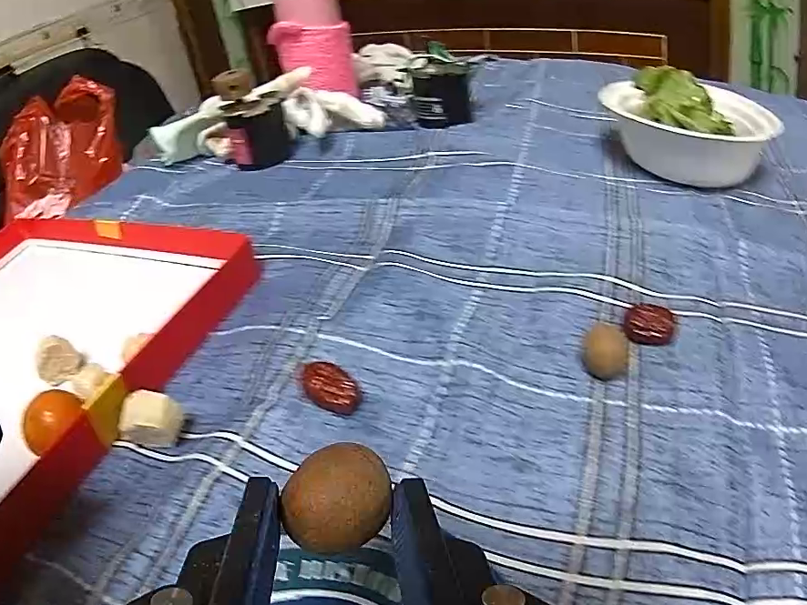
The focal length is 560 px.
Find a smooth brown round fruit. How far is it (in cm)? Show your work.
Position in the image: (335, 499)
Edges: (336, 443), (336, 552)
Span in the image = 552 - 443 = 109 px
Physical span ≈ 2.5 cm
Depth = focal length × physical span / span in the image = 560 × 2.5 / 109 = 12.8 cm
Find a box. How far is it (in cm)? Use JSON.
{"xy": [185, 317], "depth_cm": 28.4}
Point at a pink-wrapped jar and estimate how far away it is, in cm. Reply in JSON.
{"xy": [311, 38], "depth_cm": 51.4}
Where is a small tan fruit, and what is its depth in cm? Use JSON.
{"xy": [604, 351], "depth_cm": 21.9}
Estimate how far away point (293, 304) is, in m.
0.30
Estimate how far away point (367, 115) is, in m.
0.47
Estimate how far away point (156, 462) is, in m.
0.24
